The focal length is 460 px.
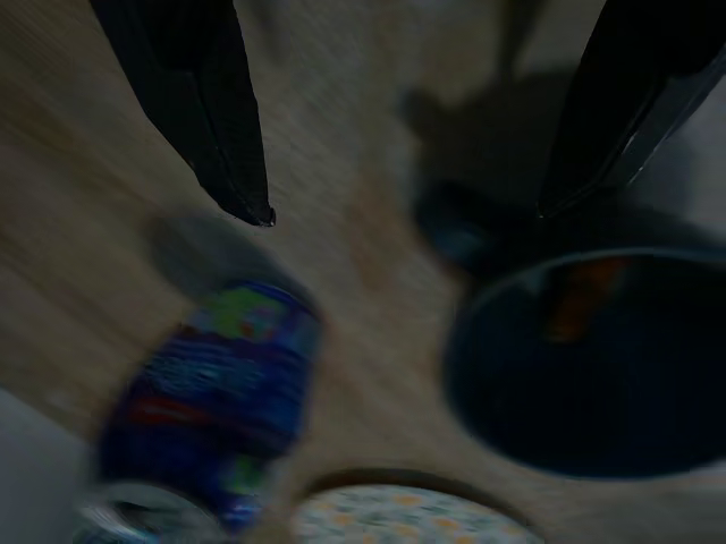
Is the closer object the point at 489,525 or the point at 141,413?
the point at 141,413

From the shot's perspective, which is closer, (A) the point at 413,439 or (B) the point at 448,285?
(B) the point at 448,285

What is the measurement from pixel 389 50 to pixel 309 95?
0.122ft

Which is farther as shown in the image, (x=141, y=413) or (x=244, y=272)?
(x=244, y=272)

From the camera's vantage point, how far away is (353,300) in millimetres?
237

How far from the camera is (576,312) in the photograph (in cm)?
17.9

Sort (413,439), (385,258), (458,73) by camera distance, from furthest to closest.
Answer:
1. (413,439)
2. (385,258)
3. (458,73)

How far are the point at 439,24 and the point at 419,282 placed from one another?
0.363 feet

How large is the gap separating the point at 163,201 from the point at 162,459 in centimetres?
12.6

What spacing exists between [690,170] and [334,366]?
0.644ft

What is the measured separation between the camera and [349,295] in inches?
9.25

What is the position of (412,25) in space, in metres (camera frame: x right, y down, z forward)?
(0.016, -0.080, 0.152)

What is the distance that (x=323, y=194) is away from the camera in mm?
204

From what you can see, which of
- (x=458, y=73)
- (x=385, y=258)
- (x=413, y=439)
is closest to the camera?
(x=458, y=73)

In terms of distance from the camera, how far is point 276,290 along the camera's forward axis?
238mm

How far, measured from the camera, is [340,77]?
171mm

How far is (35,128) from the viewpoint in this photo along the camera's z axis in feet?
0.729

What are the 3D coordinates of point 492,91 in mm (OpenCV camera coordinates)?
(44, -60, 157)

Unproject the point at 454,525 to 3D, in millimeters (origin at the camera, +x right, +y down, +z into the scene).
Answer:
(67, 192, 339)

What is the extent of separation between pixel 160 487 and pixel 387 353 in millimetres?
132

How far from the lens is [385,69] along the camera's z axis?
6.46 inches

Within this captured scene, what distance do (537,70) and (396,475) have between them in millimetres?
277

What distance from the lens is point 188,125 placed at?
72 millimetres
